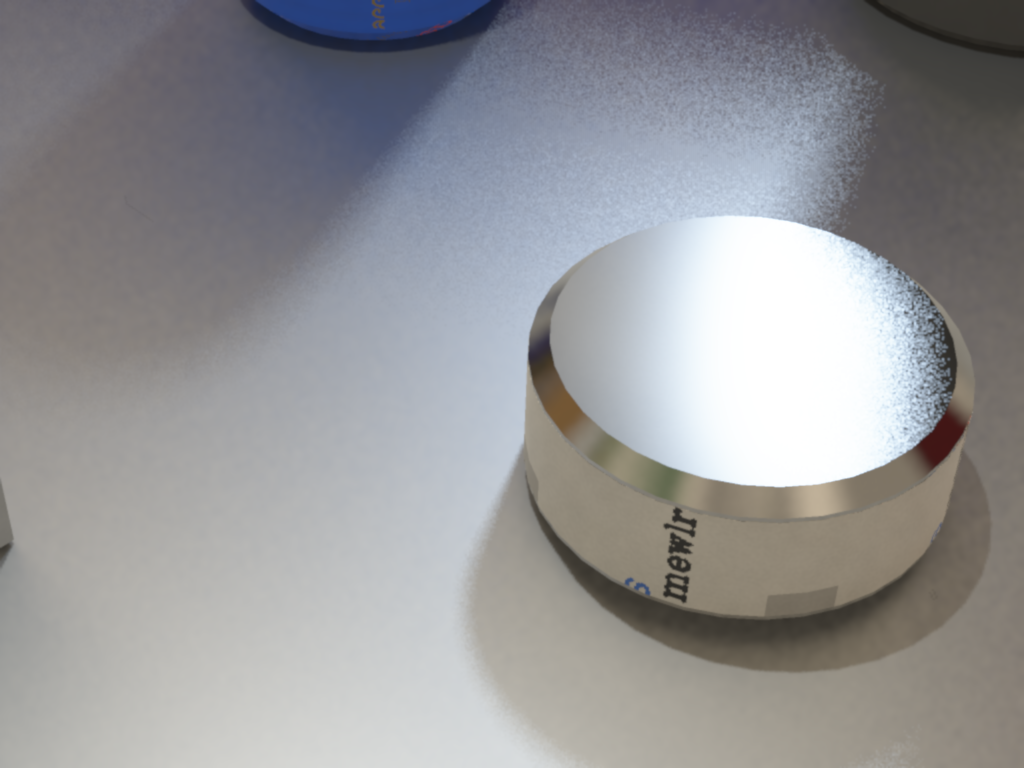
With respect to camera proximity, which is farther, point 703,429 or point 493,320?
point 493,320

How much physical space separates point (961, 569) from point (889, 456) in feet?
0.134

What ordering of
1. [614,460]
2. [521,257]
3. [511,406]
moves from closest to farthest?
[614,460] < [511,406] < [521,257]

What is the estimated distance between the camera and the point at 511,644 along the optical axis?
1.169ft

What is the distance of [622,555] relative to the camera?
14.04 inches

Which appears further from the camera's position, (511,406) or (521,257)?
(521,257)

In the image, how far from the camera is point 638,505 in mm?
346

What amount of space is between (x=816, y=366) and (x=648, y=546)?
0.155ft

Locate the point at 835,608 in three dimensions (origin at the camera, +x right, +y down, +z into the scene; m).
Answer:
(0.060, 0.042, 0.359)

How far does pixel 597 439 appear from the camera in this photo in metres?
0.348

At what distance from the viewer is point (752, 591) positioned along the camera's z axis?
35.2 cm

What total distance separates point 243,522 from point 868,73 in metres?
0.216

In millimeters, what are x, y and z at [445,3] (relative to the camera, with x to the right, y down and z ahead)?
(-17, -97, 496)

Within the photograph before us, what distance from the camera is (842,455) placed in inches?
13.58

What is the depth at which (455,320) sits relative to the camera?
423 mm

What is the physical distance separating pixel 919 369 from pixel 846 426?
0.022 metres

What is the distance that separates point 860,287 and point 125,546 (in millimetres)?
151

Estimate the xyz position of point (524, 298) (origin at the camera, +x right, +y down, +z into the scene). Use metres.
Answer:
(0.003, -0.019, 0.429)

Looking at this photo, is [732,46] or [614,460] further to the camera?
[732,46]

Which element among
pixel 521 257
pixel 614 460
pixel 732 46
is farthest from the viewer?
pixel 732 46

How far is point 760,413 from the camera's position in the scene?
1.156 feet

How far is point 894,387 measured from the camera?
35.8cm

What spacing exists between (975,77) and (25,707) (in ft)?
0.954
